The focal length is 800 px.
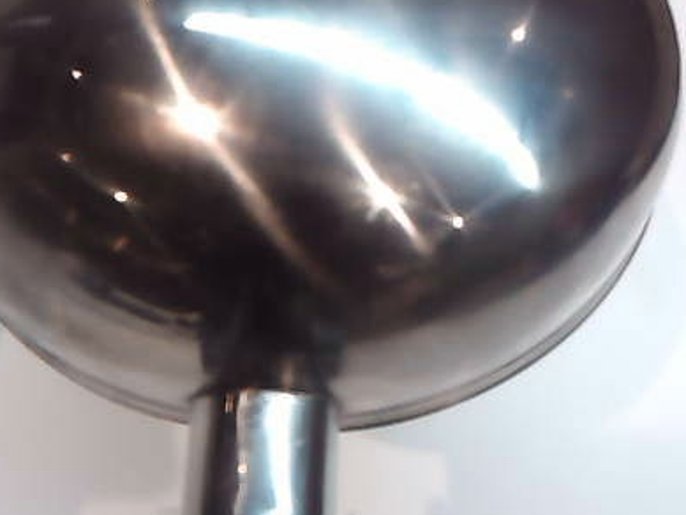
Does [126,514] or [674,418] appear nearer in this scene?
[126,514]

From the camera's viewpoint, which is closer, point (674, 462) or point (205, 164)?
point (205, 164)

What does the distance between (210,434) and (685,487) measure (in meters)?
0.182

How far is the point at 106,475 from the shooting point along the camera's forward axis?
20.7cm

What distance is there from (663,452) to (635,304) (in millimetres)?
42

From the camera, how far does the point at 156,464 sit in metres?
0.210

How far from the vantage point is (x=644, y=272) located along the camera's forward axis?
0.783ft

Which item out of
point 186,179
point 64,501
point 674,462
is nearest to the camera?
point 186,179

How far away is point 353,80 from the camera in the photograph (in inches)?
3.32

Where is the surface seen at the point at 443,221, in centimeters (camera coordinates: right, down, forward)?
(1.1, -0.4, 8.4)

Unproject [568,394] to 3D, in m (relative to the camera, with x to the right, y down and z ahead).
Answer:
(0.064, 0.038, 0.228)

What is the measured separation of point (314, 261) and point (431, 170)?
1.6cm

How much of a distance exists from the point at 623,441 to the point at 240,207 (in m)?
0.181

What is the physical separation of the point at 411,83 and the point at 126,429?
0.505 ft

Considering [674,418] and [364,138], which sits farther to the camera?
[674,418]

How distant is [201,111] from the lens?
8.1 centimetres

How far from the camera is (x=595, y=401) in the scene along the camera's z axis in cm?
22.9

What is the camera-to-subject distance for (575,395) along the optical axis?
8.99 inches

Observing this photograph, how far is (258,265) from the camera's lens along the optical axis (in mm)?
81

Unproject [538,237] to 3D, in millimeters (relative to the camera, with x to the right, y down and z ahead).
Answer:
(22, -2, 89)

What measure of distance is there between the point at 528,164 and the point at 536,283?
1.4 centimetres

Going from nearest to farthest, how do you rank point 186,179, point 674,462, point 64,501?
1. point 186,179
2. point 64,501
3. point 674,462

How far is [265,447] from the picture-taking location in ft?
0.288
